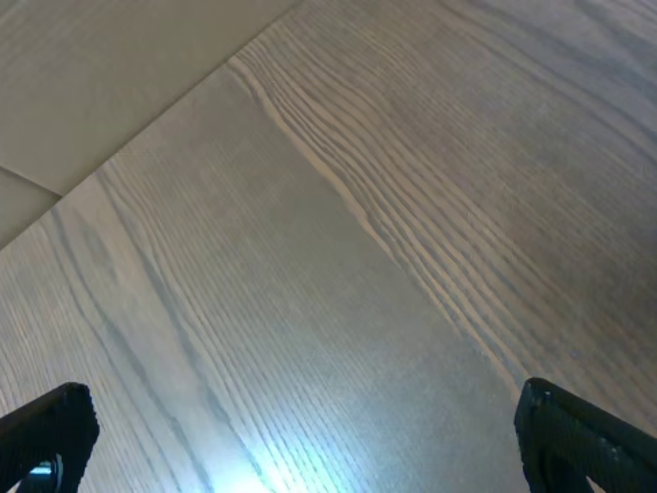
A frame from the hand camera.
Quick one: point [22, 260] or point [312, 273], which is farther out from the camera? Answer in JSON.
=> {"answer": "point [22, 260]"}
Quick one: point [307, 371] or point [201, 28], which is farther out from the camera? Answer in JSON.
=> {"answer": "point [201, 28]"}
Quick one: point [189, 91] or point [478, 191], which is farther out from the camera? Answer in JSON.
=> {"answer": "point [189, 91]"}
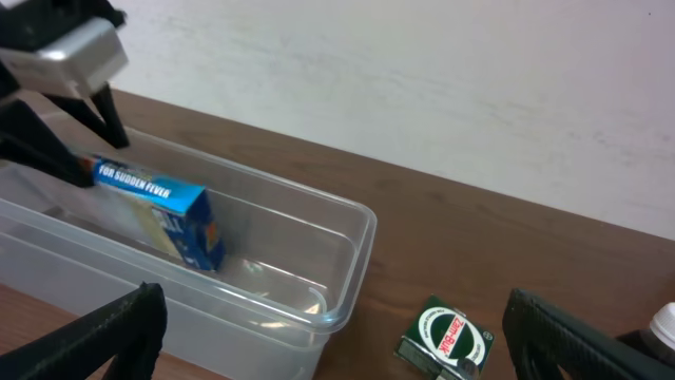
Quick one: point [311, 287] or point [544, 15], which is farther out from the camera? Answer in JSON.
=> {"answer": "point [544, 15]"}
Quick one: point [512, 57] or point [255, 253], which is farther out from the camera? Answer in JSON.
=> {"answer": "point [512, 57]"}
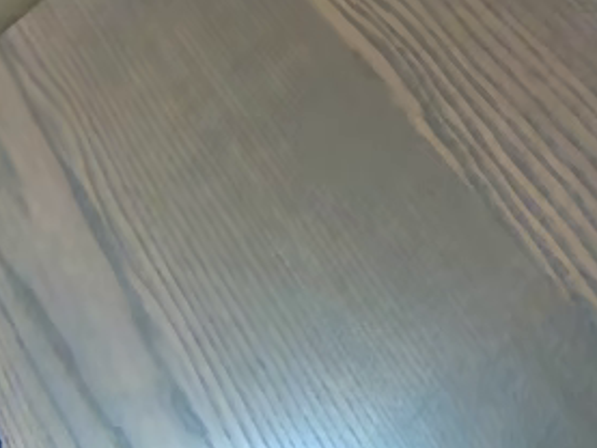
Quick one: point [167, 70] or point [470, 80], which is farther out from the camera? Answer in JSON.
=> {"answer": "point [167, 70]"}
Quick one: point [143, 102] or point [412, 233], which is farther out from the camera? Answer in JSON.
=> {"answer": "point [143, 102]"}
